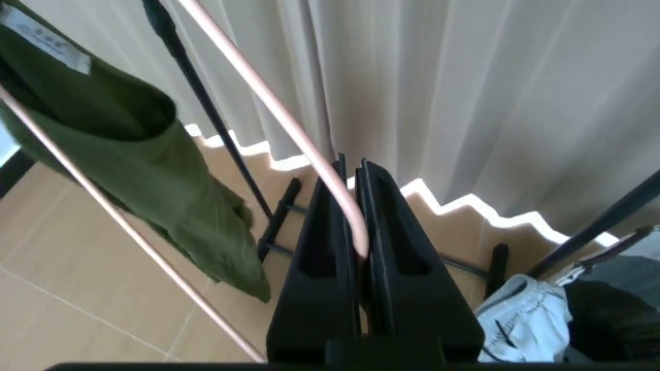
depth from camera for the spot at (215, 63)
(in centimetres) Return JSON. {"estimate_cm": 89.5}
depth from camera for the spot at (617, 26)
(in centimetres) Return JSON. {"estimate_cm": 54.1}
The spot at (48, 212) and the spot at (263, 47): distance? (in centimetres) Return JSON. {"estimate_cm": 108.2}
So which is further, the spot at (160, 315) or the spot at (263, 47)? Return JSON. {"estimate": "spot at (160, 315)"}
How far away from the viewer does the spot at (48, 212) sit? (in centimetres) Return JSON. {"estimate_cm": 123.4}
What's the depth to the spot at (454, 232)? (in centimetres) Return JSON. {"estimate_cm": 105.6}
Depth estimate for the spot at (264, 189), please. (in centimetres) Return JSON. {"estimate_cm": 118.6}
